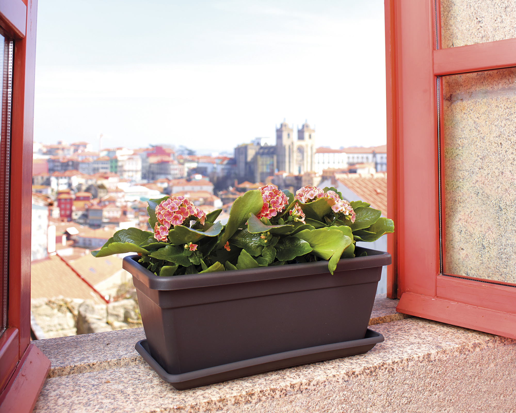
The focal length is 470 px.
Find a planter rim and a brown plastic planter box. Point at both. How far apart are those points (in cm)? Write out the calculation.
Planter rim: at (249, 272), depth ≈ 68.4 cm
Brown plastic planter box: at (255, 317), depth ≈ 70.4 cm
Gap in the image plane ≈ 7.1 cm
Depth gap = 70.4 - 68.4 = 2.0 cm
Total distance = √(gap in the image plane² + depth gap²) = √(7.1² + 2.0²) = 7.4 cm
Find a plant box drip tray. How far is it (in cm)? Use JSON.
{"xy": [260, 361], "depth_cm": 70.9}
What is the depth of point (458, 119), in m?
0.98
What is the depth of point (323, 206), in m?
0.79
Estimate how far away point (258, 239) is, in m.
0.73
